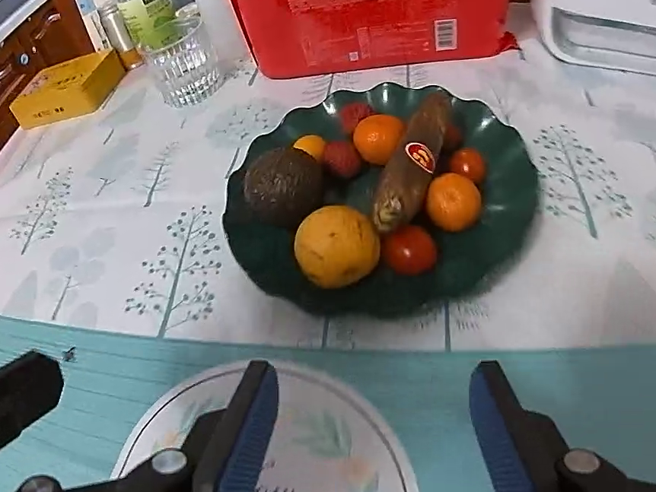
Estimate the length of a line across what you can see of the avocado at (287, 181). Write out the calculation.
Real span ≈ 5.8 cm
Edges: (253, 212), (314, 159)
Apparent span = √((314 - 253)² + (212 - 159)²) = 81 px
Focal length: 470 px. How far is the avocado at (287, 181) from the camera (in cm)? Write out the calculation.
Depth = focal length · real span / apparent span = 470 · 5.8 / 81 = 33.7 cm
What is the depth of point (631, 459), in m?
0.225
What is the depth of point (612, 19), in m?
0.380
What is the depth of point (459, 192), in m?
0.314
